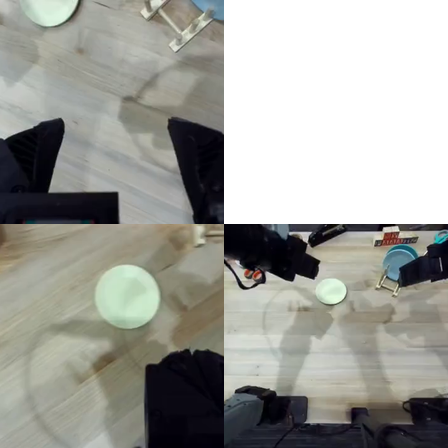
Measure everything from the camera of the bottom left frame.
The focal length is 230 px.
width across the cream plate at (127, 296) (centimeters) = 12
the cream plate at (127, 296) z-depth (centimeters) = 41
